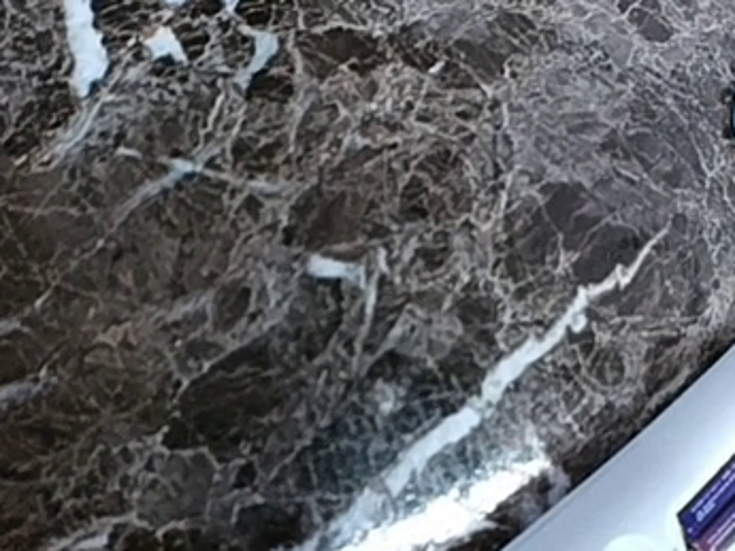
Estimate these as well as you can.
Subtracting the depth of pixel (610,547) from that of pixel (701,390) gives 3 cm.
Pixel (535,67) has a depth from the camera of 15 cm.
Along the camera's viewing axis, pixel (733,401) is 16 cm out.
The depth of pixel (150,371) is 12 cm.
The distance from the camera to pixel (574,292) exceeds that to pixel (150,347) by 4 cm.
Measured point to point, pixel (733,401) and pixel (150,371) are 13 cm apart.
